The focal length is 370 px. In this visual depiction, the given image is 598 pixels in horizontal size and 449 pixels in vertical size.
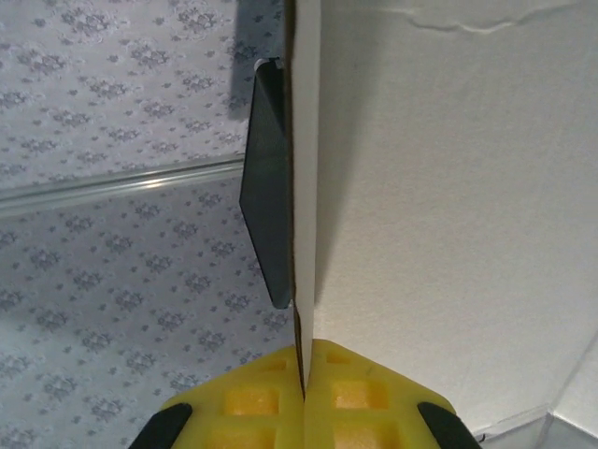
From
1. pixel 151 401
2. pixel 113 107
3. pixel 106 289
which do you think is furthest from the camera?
pixel 106 289

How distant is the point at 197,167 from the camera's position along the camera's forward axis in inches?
31.50

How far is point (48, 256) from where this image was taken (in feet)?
2.253

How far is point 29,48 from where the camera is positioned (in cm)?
43.7

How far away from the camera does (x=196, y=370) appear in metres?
0.674

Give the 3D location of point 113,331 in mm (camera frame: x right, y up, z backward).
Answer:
(-344, -196, -667)

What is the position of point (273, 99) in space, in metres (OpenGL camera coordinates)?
(-0.027, 0.125, -0.363)

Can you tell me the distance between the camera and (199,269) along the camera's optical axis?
743mm

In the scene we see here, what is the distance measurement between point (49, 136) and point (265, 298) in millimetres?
476

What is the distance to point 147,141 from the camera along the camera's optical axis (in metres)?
0.677

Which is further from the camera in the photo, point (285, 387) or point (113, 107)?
point (113, 107)

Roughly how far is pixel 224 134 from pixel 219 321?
0.372 meters

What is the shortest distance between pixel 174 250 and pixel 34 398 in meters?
0.335

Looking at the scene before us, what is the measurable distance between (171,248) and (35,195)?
0.275 metres

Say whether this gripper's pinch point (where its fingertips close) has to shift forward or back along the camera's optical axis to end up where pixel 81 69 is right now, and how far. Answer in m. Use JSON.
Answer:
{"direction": "forward", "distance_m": 0.394}

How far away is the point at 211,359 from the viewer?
687 mm

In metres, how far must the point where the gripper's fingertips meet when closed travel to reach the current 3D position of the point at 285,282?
0.378

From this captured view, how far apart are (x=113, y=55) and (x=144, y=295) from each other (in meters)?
0.426

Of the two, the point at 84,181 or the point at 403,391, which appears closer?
the point at 403,391

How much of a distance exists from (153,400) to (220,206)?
1.303 feet

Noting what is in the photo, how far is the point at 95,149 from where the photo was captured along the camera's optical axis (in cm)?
65.1

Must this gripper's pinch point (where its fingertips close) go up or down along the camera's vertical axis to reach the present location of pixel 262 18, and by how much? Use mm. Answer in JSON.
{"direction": "up", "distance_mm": 318}

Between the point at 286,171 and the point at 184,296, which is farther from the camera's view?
the point at 184,296

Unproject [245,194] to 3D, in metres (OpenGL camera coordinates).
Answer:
(-0.085, 0.048, -0.567)

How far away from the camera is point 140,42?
47.7cm

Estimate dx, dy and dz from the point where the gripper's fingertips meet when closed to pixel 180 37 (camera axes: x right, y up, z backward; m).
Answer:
(-0.162, 0.287, -0.394)

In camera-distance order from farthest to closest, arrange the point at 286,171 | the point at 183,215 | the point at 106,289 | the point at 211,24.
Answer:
the point at 183,215 > the point at 106,289 > the point at 211,24 > the point at 286,171
